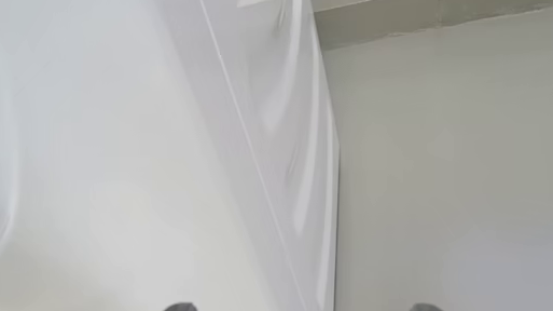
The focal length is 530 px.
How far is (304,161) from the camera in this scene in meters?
0.439

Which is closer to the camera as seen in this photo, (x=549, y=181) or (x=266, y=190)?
(x=266, y=190)

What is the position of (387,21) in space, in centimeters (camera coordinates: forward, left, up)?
(94.0, -19.2, 22.7)

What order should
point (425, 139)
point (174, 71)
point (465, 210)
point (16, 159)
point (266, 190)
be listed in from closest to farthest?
point (174, 71) < point (16, 159) < point (266, 190) < point (465, 210) < point (425, 139)

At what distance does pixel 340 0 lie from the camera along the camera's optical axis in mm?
937

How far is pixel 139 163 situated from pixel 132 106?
0.030 meters

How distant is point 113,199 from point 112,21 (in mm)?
91

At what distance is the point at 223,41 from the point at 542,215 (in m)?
0.438

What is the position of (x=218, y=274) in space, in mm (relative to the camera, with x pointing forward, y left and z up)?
(287, 32, -66)

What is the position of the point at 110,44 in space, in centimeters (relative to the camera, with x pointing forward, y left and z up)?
(21.2, 6.4, 4.2)

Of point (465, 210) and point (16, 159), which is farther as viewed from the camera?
point (465, 210)

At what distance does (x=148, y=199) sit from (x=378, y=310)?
0.320 m

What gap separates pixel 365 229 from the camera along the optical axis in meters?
0.602

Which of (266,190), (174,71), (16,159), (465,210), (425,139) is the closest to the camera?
(174,71)

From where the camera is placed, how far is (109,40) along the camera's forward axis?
21.1cm

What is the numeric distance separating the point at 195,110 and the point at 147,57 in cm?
2.9

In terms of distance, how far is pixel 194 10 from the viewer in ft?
0.769

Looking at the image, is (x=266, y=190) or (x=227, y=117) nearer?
(x=227, y=117)

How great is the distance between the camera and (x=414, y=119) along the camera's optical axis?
0.766 meters

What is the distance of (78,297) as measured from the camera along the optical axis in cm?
31.0

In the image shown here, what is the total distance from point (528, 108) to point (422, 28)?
293mm

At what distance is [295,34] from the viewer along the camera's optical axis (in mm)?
477

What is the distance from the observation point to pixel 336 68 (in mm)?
958
